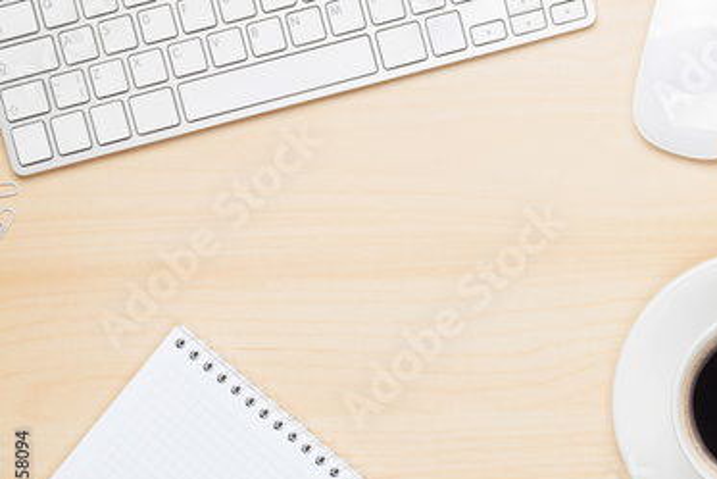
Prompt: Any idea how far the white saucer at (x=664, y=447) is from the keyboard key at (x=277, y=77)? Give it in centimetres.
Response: 25.1

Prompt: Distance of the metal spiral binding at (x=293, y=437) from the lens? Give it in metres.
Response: 0.648

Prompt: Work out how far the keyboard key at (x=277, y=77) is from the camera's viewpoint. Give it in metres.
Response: 0.631

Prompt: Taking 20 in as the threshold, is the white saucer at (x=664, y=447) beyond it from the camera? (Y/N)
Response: Y.

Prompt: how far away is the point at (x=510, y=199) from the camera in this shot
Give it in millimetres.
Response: 644

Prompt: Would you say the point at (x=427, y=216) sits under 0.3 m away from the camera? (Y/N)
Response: N.

